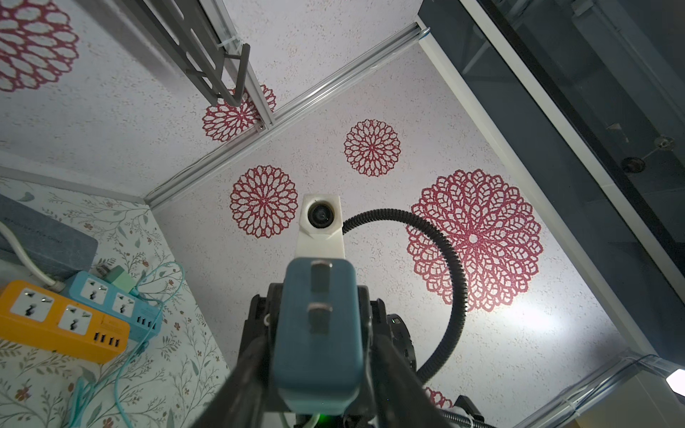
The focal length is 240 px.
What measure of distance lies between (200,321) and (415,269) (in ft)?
1.889

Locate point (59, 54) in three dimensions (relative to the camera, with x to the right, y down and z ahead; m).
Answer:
(-0.350, -0.195, 0.315)

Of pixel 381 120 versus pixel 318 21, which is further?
pixel 381 120

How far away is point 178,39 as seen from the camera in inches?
11.94

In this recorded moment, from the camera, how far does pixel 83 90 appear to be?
0.367m

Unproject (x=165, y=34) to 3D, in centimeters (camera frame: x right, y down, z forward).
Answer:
(-19.0, -19.8, 28.5)

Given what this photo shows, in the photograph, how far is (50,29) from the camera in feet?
0.946

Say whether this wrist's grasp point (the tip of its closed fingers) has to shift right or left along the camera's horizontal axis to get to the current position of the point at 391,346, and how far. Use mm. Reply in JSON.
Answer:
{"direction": "right", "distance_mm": 23}

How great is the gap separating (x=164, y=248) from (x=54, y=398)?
354 mm

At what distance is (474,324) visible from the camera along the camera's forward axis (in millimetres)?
660

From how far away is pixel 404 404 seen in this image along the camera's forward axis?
6.1cm

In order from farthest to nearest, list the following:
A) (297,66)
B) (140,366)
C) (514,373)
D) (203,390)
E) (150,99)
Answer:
(514,373)
(297,66)
(203,390)
(150,99)
(140,366)

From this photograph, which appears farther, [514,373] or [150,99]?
[514,373]

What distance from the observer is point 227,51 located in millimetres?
409

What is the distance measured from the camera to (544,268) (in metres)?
0.669

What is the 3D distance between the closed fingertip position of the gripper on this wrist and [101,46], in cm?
47.4

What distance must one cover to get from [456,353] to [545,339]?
0.245m

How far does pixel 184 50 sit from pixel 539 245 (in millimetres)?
917

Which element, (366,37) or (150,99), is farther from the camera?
(366,37)

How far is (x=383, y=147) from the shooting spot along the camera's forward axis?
71.8 centimetres

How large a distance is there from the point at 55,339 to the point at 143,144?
0.372m

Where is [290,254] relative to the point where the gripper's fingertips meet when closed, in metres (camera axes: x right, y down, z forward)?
(-0.105, 0.067, 0.606)

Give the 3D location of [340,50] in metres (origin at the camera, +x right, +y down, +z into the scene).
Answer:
(0.038, -0.400, 0.634)

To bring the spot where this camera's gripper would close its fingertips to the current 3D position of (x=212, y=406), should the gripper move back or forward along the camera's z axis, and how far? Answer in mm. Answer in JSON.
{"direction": "back", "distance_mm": 34}

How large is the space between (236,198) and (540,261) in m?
0.891

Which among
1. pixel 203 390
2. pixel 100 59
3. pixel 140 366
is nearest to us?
pixel 100 59

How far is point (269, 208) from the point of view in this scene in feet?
2.346
